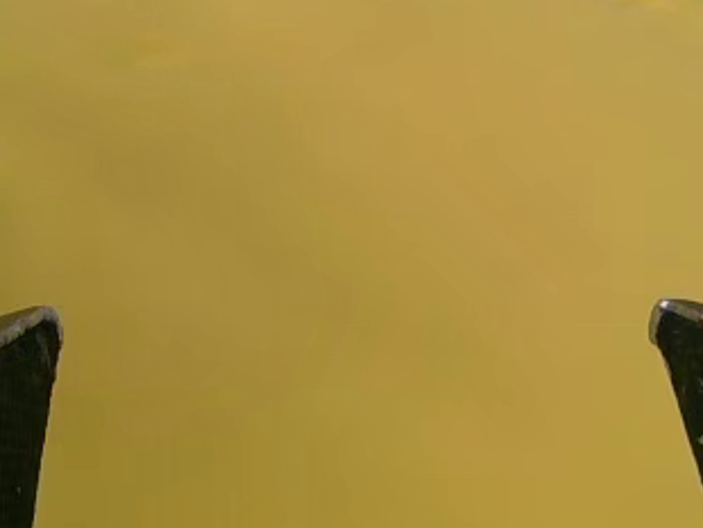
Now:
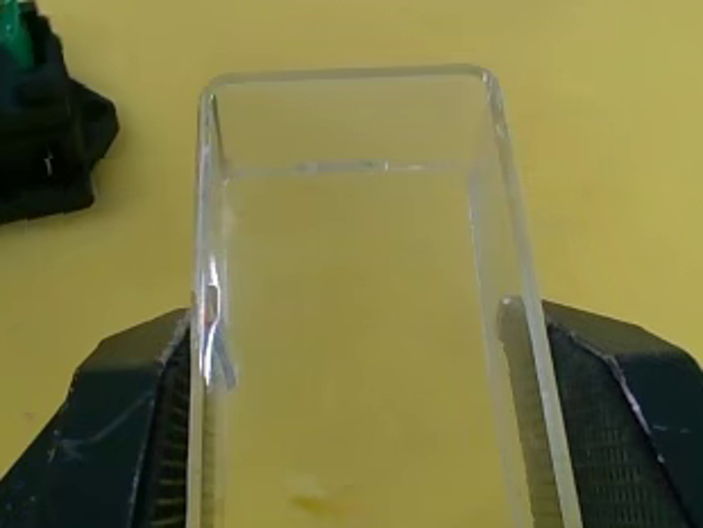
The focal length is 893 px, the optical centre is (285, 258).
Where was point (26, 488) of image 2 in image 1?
on the gripper
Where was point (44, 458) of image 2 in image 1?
on the gripper
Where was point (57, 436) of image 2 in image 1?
on the gripper
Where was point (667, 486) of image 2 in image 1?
on the gripper
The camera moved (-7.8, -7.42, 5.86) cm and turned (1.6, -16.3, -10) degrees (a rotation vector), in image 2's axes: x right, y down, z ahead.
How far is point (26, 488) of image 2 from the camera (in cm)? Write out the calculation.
Same point in image 1: it moves with the camera, so can't triangulate
Estimated depth ≈ 6.5 cm
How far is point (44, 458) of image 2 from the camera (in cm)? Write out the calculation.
Same point in image 1: it moves with the camera, so can't triangulate
Estimated depth ≈ 6.8 cm
